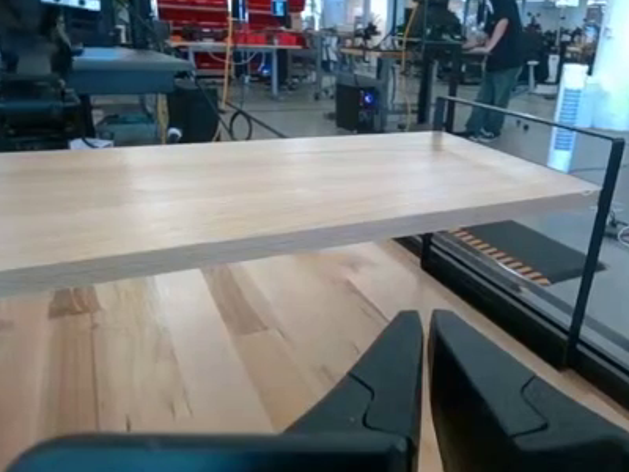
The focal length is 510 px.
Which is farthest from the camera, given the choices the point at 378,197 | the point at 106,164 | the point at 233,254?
the point at 106,164

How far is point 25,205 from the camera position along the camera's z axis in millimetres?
287

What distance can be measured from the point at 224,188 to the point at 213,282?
9.29 inches

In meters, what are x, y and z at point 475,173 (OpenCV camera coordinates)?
(0.117, -0.045, 0.357)

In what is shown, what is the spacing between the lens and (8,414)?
365mm

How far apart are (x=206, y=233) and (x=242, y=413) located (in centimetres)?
16.5

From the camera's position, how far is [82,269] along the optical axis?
22.7 centimetres

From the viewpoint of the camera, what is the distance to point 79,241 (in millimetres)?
245

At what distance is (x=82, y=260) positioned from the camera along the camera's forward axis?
0.23 metres

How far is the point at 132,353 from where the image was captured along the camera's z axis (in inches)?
16.88

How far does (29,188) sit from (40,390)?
161 mm

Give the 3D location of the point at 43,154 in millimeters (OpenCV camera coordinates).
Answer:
(-189, -57, 381)

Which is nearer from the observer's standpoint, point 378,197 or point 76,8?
point 378,197

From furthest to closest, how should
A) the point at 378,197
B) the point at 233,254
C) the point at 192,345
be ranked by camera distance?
the point at 192,345, the point at 378,197, the point at 233,254

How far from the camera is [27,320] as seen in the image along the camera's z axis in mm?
477

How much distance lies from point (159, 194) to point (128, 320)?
0.21m

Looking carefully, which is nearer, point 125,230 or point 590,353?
point 125,230

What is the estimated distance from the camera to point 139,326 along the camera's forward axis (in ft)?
1.52

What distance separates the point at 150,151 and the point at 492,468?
0.37 meters

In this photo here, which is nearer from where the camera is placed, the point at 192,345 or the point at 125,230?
the point at 125,230

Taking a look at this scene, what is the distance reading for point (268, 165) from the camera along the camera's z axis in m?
0.36

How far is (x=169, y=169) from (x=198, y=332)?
16.4cm

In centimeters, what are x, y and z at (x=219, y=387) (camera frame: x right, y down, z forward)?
(-7.0, 11.4, 38.7)
